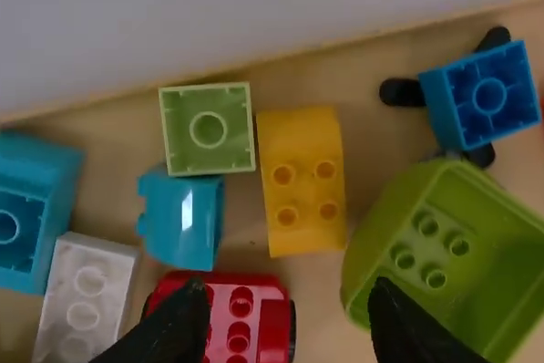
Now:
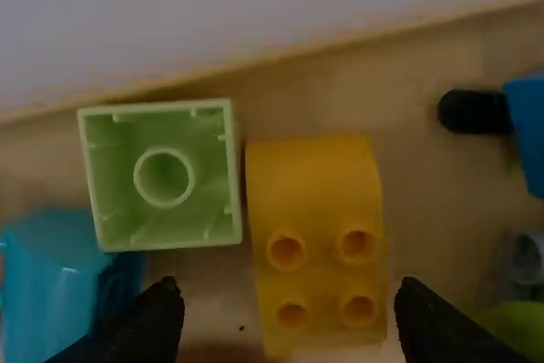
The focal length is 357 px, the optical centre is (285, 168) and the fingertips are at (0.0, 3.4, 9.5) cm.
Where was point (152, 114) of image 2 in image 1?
[202, 91]
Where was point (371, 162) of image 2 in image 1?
[334, 122]
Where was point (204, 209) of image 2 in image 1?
[232, 150]
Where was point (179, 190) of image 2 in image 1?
[217, 137]
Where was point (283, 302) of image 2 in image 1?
[281, 208]
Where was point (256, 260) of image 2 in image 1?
[264, 183]
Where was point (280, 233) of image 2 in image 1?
[279, 164]
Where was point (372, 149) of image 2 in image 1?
[336, 115]
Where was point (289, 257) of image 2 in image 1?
[284, 178]
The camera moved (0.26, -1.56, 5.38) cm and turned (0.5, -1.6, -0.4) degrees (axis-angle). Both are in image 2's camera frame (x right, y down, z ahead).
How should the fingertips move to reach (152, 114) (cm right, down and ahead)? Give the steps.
Match in image 1: (202, 91)
Lens distortion: small
Without the rotation = (202, 91) rotated by (-0.5, 1.6, 0.4) degrees = (213, 94)
Shift in x = 213 - 152 = 61 px
Pixels from centre = 213 - 285 = -72 px
Depth = (focal length * move right - pixels from centre * move ahead) / shift = (357 * 0.26 - (-72) * 5.38) / 61 = (92.82 - (-387.36)) / 61 = 480.18 / 61 = 7.9 cm
Right of the camera = (x - centre x) * depth / focal length = (152 - 285) * 7.9 / 357 = -2.9 cm
Down from the camera = (y - centre y) * depth / focal length = (114 - 168) * 7.9 / 357 = -1.2 cm
From the fingertips = (right, down, depth) - fingertips = (-2.9, -1.2, 7.9) - (0.0, 3.4, 9.5) = (-2.9, -4.6, -1.6) cm
Between the fingers? no
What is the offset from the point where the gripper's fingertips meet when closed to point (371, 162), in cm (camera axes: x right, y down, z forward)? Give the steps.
Match in image 1: (334, 122)
Lens distortion: small
Without the rotation = (334, 122) rotated by (-0.5, 1.6, 0.4) degrees = (344, 125)
Shift in y = 125 - 162 = -37 px
Pixels from centre = 125 - 168 = -43 px
Depth = (focal length * move down - pixels from centre * move ahead) / shift = (357 * (-1.56) - (-43) * 5.38) / (-37) = (-556.92 - (-231.34)) / (-37) = -325.58 / (-37) = 8.8 cm
Right of the camera = (x - centre x) * depth / focal length = (371 - 285) * 8.8 / 357 = 2.1 cm
Down from the camera = (y - centre y) * depth / focal length = (162 - 168) * 8.8 / 357 = -0.1 cm
From the fingertips = (right, down, depth) - fingertips = (2.1, -0.1, 8.8) - (0.0, 3.4, 9.5) = (2.1, -3.5, -0.7) cm
Between the fingers? no
